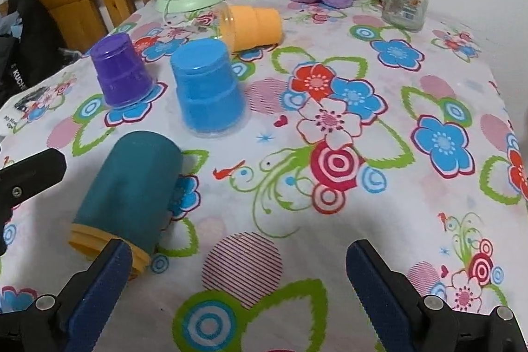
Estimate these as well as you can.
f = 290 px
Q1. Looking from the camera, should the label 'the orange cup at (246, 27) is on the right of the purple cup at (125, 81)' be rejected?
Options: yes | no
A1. no

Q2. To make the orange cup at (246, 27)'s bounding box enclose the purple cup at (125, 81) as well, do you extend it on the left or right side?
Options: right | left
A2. left

